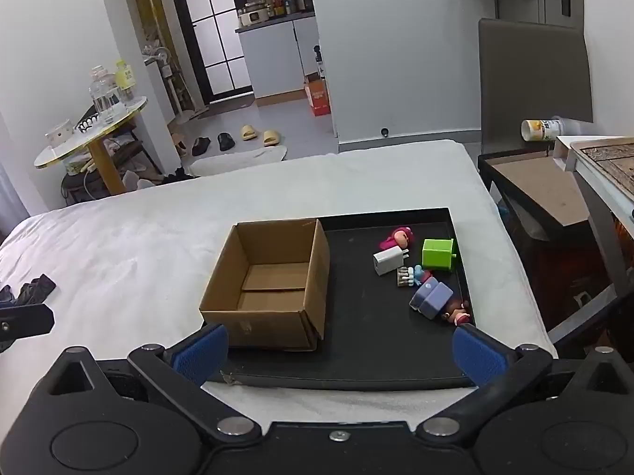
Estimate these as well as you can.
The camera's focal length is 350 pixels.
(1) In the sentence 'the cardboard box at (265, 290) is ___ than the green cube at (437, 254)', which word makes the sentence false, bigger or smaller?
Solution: Smaller.
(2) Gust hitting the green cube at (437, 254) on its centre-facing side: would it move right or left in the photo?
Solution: Right.
